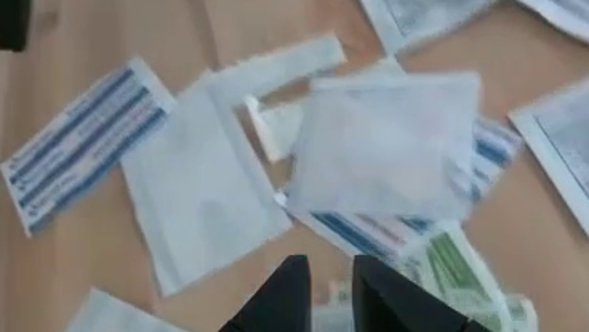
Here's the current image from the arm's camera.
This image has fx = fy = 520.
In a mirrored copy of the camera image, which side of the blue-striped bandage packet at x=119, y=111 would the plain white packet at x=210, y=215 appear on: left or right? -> left
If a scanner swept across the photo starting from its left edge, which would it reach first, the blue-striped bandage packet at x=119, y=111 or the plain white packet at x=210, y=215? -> the blue-striped bandage packet
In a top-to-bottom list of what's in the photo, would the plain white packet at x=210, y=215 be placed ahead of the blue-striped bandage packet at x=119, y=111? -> no
